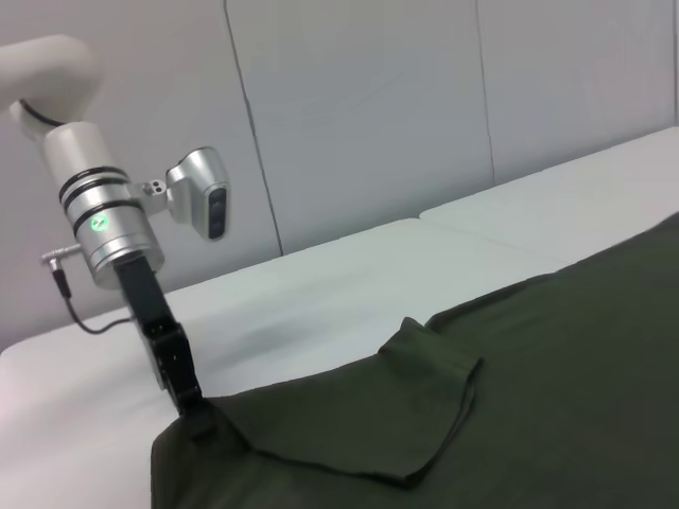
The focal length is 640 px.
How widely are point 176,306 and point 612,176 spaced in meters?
0.671

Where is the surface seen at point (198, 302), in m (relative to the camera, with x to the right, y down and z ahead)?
(-0.189, 0.060, 0.830)

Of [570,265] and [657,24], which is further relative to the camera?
[657,24]

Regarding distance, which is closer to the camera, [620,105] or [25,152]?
[25,152]

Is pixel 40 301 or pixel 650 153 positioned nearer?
pixel 40 301

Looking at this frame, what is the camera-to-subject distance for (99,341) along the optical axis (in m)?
0.770

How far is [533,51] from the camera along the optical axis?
1.076m

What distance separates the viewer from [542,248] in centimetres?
76.4

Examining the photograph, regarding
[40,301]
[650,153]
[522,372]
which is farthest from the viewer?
[650,153]

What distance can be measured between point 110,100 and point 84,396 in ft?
1.332

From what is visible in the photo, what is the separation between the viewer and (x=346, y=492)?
0.408 m

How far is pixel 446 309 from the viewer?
65.5 cm

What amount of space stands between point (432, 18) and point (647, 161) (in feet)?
1.336

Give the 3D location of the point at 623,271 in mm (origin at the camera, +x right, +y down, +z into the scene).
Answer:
(277, 16, 646)

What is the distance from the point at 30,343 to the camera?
0.813 m

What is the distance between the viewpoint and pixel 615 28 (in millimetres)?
1121

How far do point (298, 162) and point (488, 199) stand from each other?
0.997ft

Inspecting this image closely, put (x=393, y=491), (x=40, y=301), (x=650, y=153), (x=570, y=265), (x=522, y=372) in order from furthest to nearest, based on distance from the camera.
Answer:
(x=650, y=153) → (x=40, y=301) → (x=570, y=265) → (x=522, y=372) → (x=393, y=491)

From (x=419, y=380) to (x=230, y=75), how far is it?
56.2 centimetres

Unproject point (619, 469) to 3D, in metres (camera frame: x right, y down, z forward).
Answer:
(0.161, 0.126, 0.383)

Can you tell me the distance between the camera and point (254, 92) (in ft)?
3.009

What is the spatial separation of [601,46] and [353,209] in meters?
0.526

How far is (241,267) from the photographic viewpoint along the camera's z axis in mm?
964
